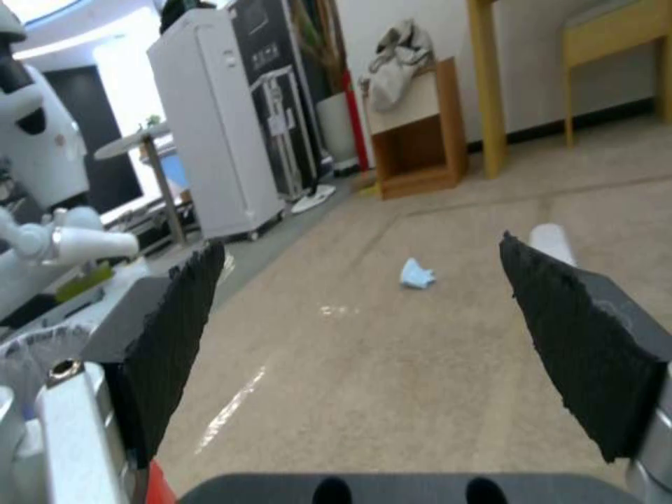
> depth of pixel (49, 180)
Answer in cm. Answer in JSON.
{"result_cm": 124.2}
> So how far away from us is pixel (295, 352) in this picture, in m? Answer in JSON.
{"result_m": 0.966}
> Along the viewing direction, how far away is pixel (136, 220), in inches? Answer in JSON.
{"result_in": 123.3}
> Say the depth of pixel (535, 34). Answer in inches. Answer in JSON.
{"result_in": 65.6}
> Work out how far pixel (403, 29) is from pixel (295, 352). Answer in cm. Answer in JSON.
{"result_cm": 124.9}
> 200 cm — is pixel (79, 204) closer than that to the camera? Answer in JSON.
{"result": true}
